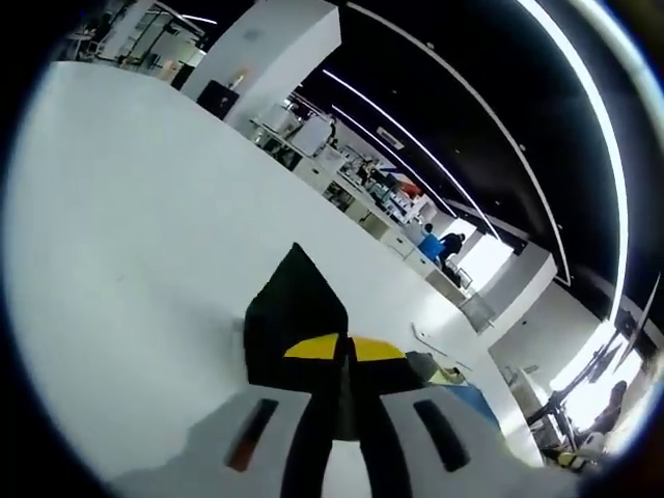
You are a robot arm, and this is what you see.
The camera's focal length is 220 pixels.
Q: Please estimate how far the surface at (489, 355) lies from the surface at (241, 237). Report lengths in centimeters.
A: 111.2 cm.
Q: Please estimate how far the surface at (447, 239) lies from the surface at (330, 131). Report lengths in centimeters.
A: 367.0 cm.
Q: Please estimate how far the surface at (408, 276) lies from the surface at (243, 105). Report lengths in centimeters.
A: 222.2 cm.
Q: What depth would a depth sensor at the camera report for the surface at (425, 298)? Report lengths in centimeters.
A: 76.2 cm.
